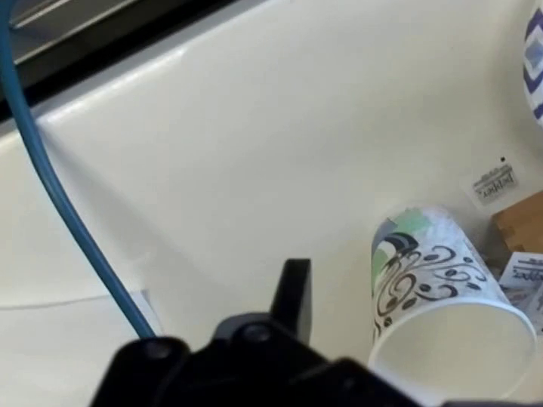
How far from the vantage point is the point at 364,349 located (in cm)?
43.1

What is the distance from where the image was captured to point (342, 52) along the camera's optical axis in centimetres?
30.6

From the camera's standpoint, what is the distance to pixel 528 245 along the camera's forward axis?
1.046 ft

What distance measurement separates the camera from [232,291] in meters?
0.401

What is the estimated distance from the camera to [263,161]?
34.4cm

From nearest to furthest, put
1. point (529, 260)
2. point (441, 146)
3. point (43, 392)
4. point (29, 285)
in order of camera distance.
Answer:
point (529, 260)
point (441, 146)
point (29, 285)
point (43, 392)

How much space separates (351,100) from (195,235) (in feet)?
0.450

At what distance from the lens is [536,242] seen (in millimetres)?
317

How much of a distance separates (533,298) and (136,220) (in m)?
0.252

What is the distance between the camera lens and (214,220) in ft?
1.208

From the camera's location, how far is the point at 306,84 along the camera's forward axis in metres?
0.317

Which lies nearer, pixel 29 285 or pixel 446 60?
pixel 446 60

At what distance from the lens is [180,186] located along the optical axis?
35.6cm

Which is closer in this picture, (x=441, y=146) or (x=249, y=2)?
(x=249, y=2)

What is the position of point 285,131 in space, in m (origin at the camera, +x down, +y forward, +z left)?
(-0.043, 0.333, -0.009)

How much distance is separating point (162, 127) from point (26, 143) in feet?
0.239

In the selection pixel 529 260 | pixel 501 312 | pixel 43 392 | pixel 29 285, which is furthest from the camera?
pixel 43 392

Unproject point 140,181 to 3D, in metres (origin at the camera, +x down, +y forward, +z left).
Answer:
(-0.013, 0.355, 0.078)

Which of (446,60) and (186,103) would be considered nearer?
(446,60)

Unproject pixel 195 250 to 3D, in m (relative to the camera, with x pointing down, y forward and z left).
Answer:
(0.032, 0.382, 0.050)

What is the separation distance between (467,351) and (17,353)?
0.326m

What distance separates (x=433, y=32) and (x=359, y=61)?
0.043 meters
